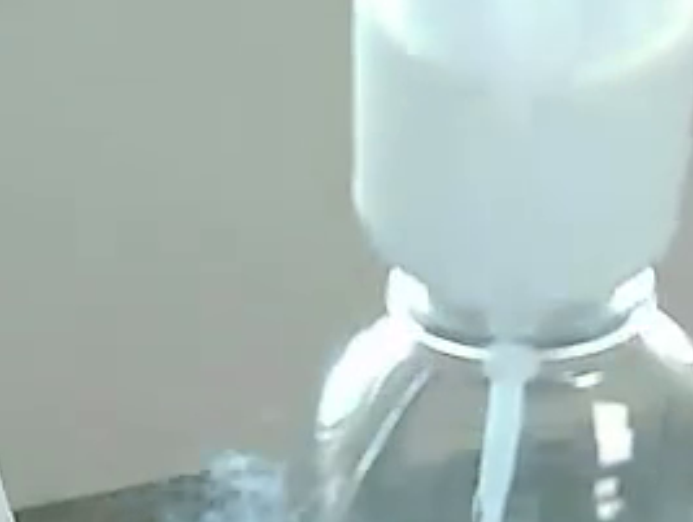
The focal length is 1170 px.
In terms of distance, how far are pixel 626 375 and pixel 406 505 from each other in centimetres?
2.2

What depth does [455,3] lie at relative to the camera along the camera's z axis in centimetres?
8.0

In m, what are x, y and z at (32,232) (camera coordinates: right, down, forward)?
(-0.118, -0.010, 0.451)

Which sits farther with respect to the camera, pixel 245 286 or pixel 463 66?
pixel 245 286

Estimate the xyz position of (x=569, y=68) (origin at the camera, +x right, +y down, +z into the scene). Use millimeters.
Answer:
(15, -13, 80)

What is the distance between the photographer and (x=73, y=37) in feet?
1.442

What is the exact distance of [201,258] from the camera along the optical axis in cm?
47.0

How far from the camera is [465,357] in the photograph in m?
0.094

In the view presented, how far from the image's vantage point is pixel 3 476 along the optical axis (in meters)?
0.468

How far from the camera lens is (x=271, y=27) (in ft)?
1.502

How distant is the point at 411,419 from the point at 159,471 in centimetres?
40.3

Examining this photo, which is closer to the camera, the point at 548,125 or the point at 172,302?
the point at 548,125

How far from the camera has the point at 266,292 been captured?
0.480 m

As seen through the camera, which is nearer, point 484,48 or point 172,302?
point 484,48

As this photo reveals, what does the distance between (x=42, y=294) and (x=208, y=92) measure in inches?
3.95

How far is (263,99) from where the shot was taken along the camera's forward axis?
1.518ft

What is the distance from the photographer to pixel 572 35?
79 millimetres

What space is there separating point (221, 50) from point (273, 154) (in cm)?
4.4

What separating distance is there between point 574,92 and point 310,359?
1.365 feet

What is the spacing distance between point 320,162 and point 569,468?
0.385 metres

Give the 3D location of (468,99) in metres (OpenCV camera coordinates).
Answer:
(0.008, -0.011, 0.082)
